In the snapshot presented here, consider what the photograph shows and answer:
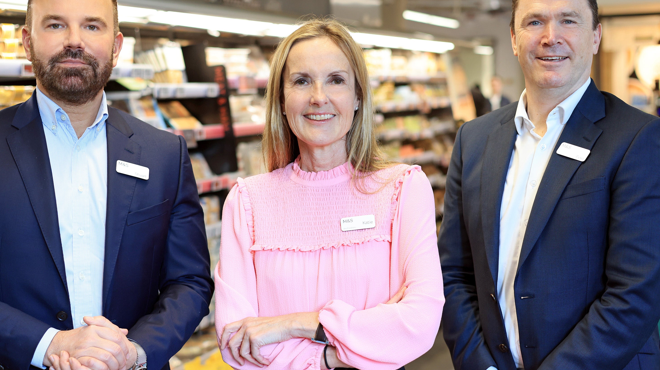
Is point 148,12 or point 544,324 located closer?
point 544,324

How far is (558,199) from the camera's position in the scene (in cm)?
198

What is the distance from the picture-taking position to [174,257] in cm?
208

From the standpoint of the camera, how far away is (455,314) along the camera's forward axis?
7.25ft

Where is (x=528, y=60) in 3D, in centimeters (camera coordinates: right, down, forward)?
(60, -38, 210)

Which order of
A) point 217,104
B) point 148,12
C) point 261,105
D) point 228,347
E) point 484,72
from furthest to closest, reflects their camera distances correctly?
point 484,72 → point 261,105 → point 217,104 → point 148,12 → point 228,347

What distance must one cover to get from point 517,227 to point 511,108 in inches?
17.2

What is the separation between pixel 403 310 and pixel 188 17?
9.14ft

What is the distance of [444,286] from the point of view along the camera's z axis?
2.28m

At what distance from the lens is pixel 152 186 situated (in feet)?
6.69

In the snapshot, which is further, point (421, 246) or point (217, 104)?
point (217, 104)

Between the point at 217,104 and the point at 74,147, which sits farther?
the point at 217,104

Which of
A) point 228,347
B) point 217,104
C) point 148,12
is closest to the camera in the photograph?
point 228,347

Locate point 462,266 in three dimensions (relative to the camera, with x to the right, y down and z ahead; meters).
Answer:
(0.44, 0.27, 2.31)

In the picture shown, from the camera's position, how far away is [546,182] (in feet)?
6.64

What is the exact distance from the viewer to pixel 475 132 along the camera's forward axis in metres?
2.33

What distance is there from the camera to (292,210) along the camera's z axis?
74.7 inches

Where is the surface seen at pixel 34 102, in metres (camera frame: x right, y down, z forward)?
(-0.86, -0.24, 2.00)

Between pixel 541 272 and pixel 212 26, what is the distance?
9.52 ft

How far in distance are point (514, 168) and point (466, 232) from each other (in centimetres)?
27

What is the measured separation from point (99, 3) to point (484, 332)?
1.50 m

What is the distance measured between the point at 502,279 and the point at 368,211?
0.54 meters

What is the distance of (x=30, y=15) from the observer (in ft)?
6.35
